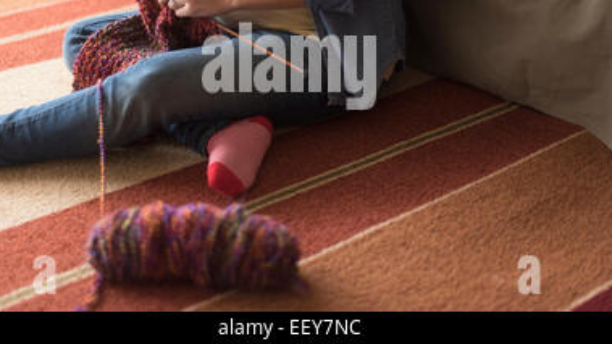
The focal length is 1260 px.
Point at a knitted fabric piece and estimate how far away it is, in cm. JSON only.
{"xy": [138, 41], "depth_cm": 233.9}
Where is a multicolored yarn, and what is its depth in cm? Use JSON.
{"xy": [192, 247], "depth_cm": 185.4}
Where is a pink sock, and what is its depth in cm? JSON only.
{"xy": [238, 154], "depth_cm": 212.0}
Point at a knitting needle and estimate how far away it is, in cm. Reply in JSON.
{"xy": [241, 37], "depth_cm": 220.6}
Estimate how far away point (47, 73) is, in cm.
254.4
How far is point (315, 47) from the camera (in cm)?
221.9
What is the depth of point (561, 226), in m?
2.021
